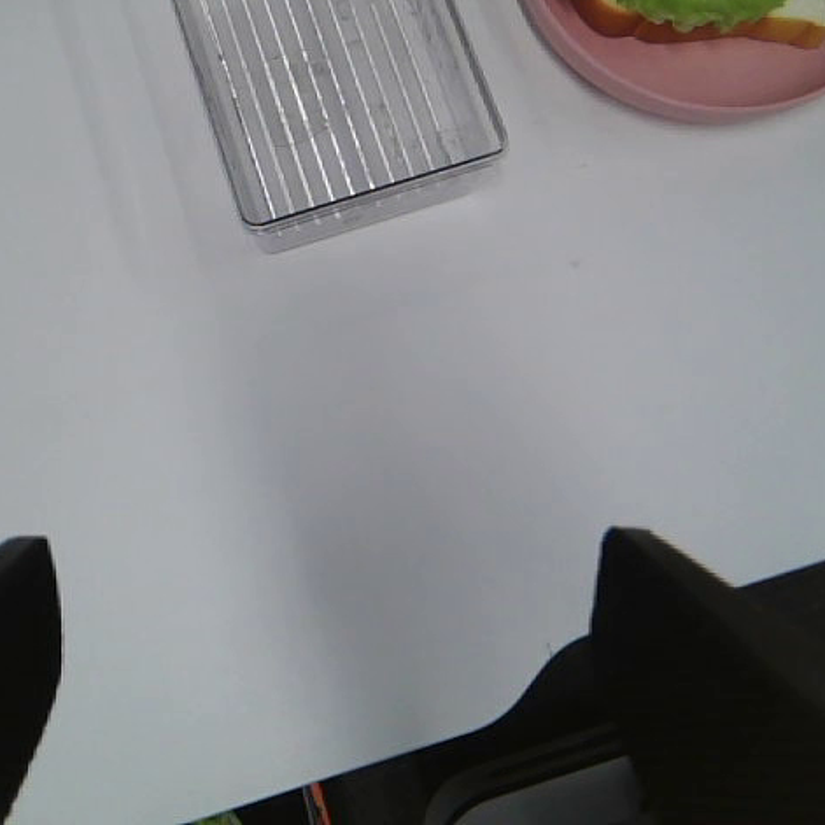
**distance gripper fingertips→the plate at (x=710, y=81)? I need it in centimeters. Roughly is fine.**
I'd put it at 44 centimeters.

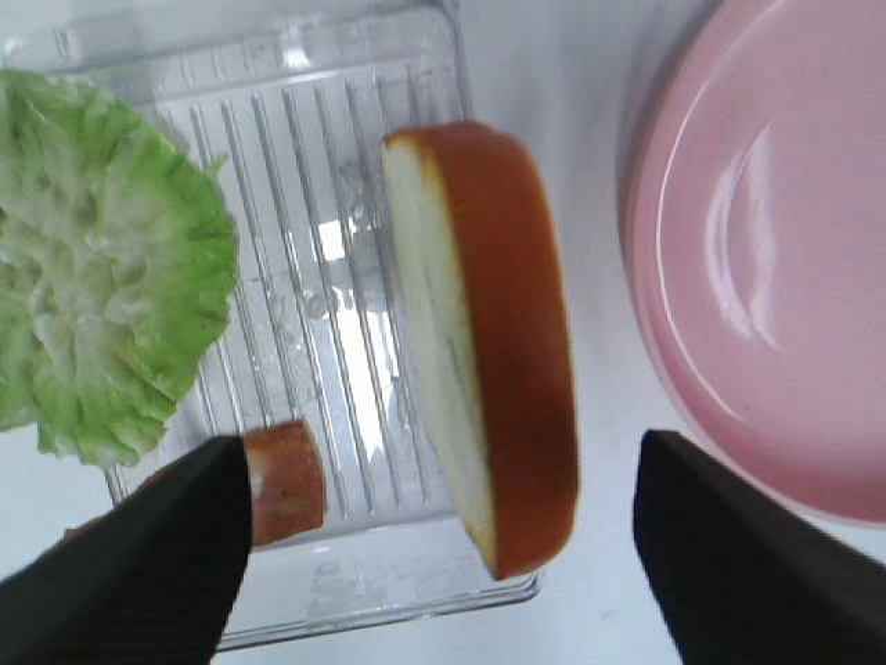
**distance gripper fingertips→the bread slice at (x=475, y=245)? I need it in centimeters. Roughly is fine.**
I'd put it at 4 centimeters.

